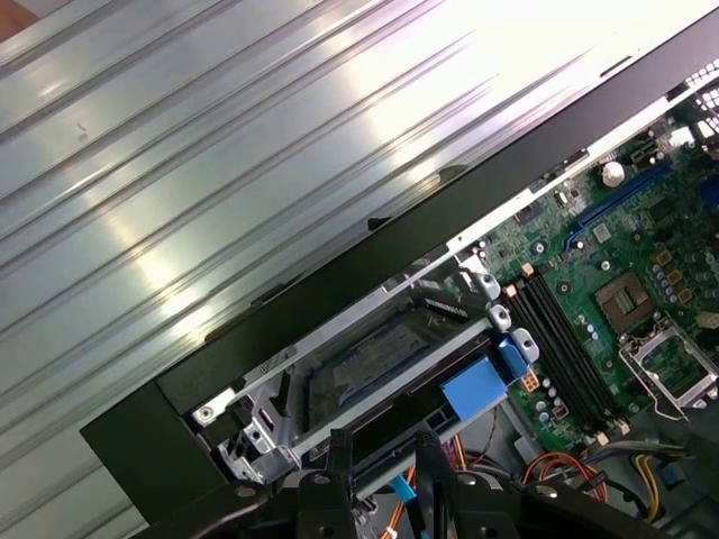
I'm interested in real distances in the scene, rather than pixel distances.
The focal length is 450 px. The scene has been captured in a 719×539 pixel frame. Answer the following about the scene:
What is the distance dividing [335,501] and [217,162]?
298 millimetres

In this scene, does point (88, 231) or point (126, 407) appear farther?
point (88, 231)

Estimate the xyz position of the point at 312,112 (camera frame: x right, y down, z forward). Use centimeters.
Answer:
(-3.7, -12.8, 34.7)

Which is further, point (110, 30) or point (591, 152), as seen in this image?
point (110, 30)

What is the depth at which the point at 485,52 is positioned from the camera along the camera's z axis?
1.177ft

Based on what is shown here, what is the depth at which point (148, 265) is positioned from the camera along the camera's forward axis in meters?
0.34

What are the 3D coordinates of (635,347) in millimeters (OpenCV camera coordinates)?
(224, 58, 358)

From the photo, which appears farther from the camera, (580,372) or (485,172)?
(580,372)

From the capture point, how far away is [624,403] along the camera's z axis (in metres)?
0.36

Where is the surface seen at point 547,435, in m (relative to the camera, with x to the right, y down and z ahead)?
(0.152, 0.129, 0.357)

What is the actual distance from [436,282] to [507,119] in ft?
0.60

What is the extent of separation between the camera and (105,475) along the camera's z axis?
0.34 meters

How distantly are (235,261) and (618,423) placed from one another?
32.6cm

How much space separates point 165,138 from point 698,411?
46.0 centimetres

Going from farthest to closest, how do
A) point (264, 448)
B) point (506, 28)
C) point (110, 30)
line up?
point (506, 28)
point (110, 30)
point (264, 448)

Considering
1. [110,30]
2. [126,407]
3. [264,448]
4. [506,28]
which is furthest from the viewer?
[506,28]

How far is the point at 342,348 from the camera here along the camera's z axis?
0.35m

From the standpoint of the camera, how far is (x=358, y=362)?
0.29 meters

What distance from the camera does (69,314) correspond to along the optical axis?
334 millimetres

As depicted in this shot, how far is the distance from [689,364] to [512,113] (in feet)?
0.83

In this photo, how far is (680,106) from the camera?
0.36 metres

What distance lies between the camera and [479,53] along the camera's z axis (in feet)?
1.18

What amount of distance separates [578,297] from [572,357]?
49 millimetres
